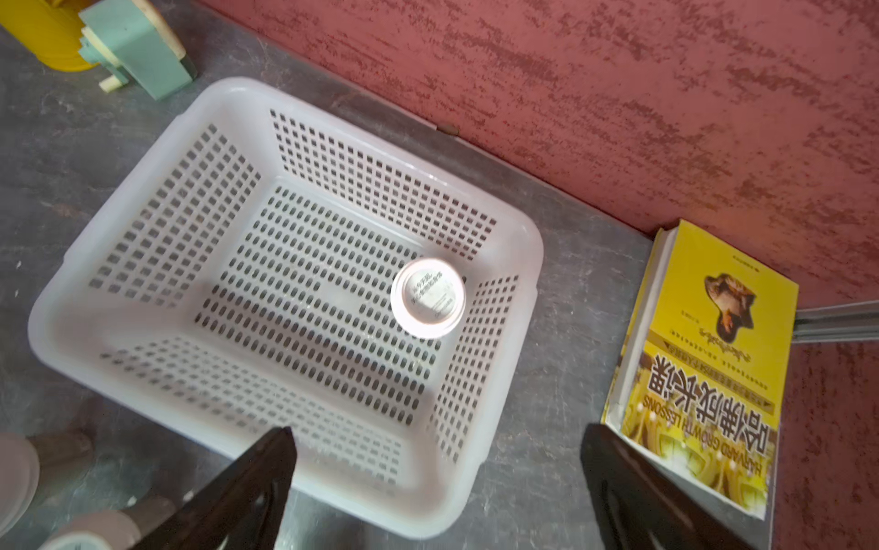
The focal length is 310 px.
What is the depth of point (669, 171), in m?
0.36
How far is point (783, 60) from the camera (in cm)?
23.4
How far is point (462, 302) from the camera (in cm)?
28.7
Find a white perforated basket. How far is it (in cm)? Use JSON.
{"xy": [212, 308], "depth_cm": 33.3}
